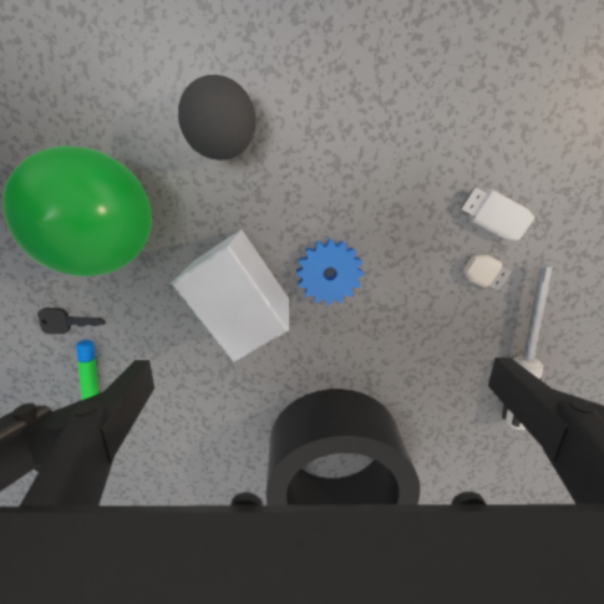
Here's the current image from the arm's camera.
- true distance the block @ (235,297) to the plug @ (486,272): 15.8 cm
- the plug @ (486,272) depth: 21.9 cm
- the screwdriver @ (532,338) → the gear @ (325,260) length: 14.9 cm
- estimated depth of the block @ (235,297): 17.5 cm
- farther from lens, the spot at pixel (310,192) or the ball @ (217,117): The spot at pixel (310,192)
